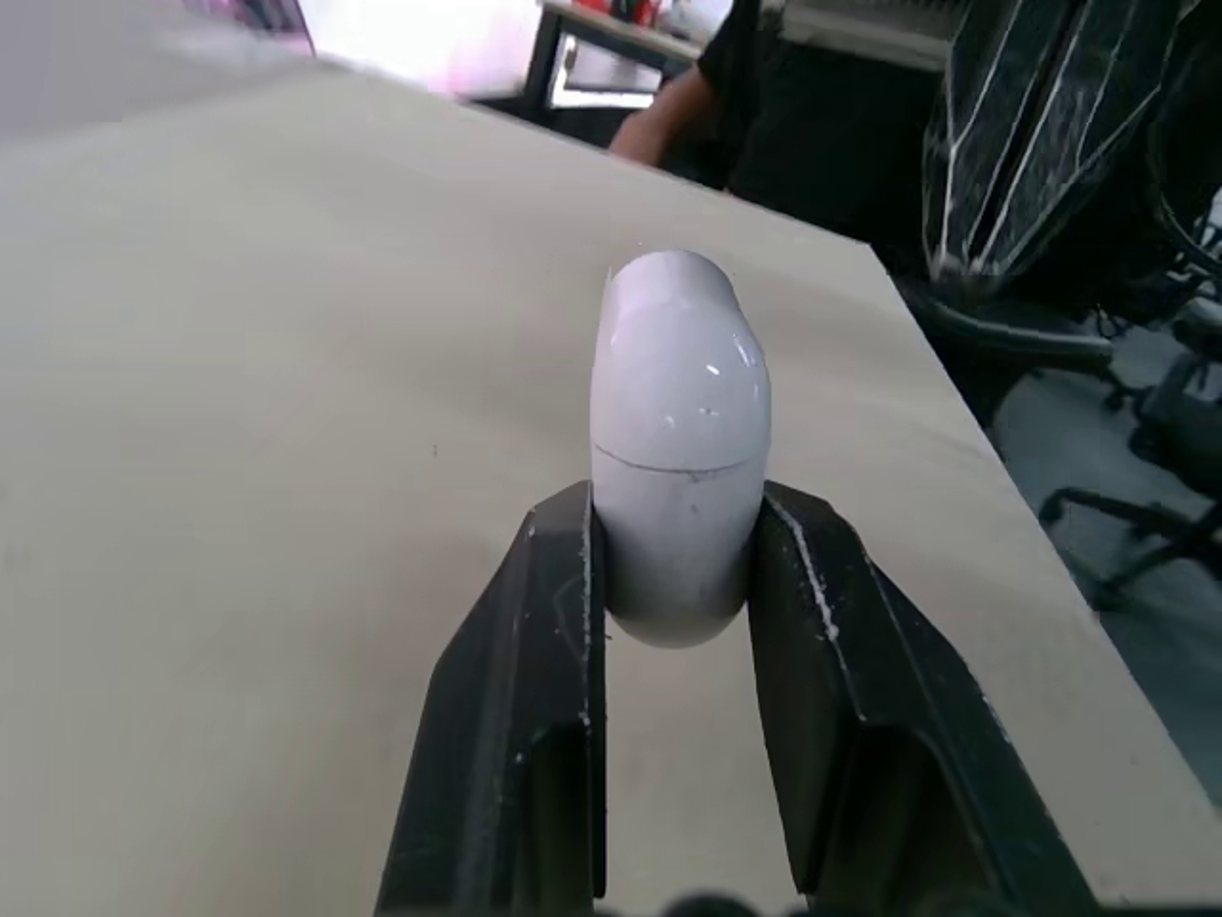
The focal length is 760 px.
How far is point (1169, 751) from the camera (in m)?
0.17
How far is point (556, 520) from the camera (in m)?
0.08
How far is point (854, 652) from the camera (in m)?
0.06
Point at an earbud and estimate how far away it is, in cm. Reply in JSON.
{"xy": [680, 392], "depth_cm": 7.5}
